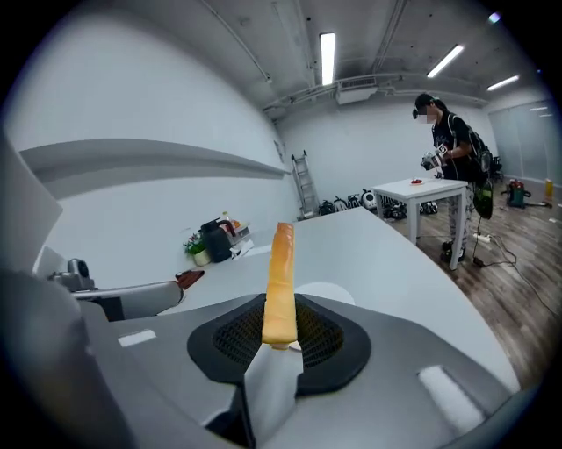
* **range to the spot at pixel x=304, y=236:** 0.62 m
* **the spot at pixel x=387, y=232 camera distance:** 0.38 m
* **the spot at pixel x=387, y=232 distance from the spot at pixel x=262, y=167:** 1.86 m
